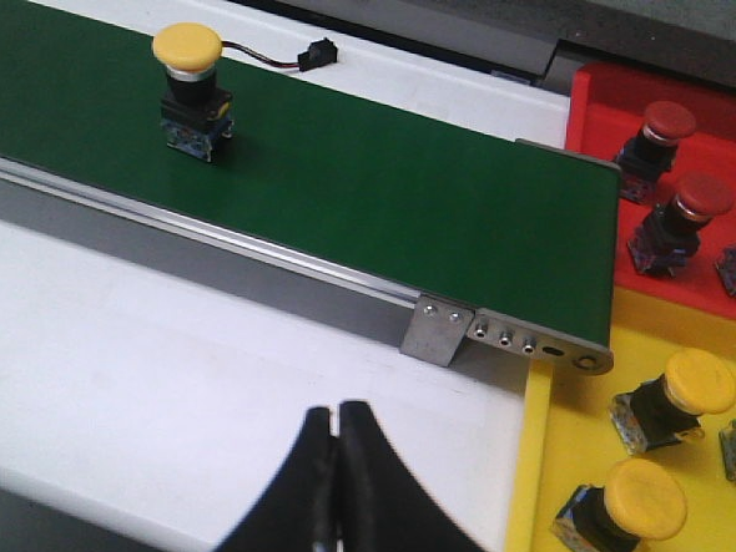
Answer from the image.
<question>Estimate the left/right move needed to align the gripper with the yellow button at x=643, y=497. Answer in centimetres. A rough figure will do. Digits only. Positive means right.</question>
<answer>14</answer>
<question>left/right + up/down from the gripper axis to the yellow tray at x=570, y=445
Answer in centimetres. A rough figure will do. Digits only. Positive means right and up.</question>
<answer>(14, -16)</answer>
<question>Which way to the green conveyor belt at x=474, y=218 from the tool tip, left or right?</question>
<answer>right</answer>
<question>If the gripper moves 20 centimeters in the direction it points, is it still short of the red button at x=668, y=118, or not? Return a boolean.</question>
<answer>true</answer>
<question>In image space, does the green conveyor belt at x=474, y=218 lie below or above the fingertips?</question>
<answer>above</answer>
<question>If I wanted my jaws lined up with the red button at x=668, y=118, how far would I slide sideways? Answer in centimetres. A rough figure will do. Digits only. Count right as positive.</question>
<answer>24</answer>
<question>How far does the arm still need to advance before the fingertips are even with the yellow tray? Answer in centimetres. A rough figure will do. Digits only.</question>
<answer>23</answer>
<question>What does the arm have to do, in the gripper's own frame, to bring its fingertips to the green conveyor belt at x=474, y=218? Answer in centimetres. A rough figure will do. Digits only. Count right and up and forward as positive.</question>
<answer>(8, -3, 28)</answer>
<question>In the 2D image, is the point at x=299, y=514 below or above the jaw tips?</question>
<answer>below</answer>
